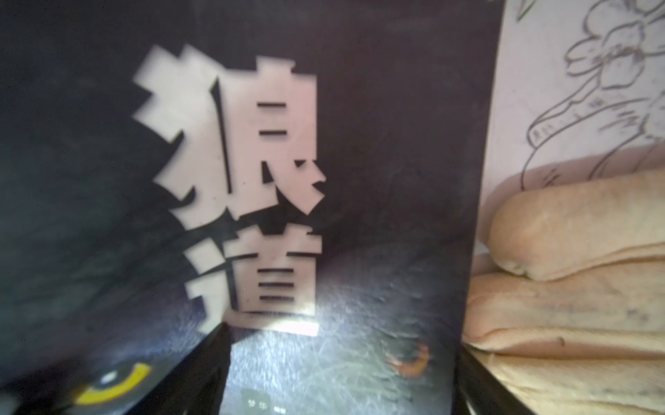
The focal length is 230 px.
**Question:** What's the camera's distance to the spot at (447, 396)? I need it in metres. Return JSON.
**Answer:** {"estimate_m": 0.082}

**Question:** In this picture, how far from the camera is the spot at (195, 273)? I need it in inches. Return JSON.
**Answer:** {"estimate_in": 3.6}

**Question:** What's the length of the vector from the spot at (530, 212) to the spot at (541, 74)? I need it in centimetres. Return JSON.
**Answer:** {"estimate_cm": 4.3}

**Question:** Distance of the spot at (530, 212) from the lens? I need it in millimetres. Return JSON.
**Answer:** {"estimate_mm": 83}

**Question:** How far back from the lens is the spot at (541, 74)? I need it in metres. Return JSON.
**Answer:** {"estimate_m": 0.075}

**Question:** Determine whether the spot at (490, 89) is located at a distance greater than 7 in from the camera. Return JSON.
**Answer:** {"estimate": false}

